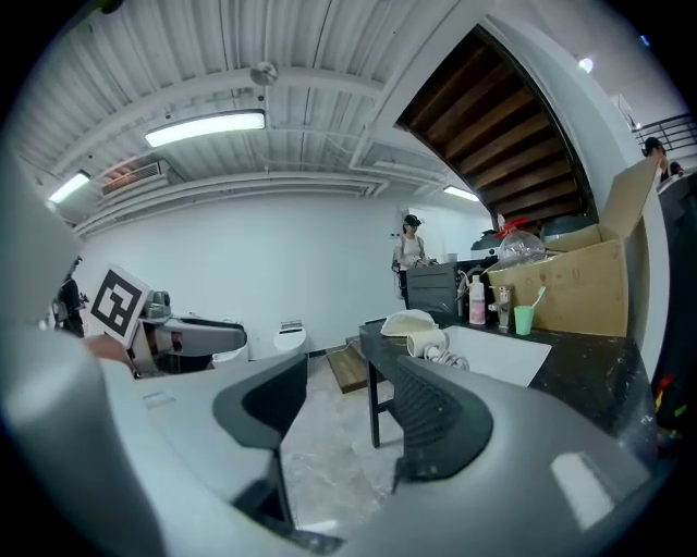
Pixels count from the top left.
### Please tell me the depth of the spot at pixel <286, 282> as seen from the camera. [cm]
It's 225.1 centimetres away.

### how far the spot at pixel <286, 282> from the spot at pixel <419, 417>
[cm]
238.3 centimetres or so.

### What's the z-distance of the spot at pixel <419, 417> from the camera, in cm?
It's about 6.3 centimetres away.

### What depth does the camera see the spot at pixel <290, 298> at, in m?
It's 2.247 metres away.

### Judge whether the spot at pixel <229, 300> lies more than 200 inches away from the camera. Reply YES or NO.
NO.

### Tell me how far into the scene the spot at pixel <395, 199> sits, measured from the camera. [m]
Approximately 2.915 metres.

